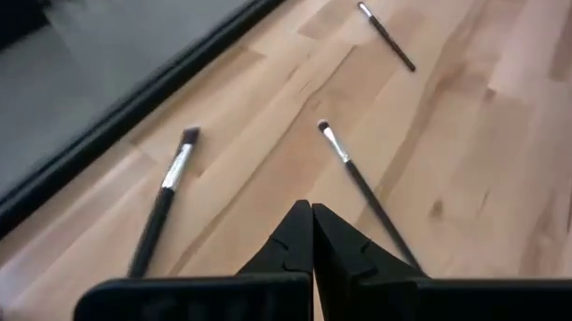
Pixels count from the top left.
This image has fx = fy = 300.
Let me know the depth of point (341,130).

11.0 inches.

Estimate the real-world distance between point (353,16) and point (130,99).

11.1 inches.

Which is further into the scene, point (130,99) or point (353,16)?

Point (353,16).

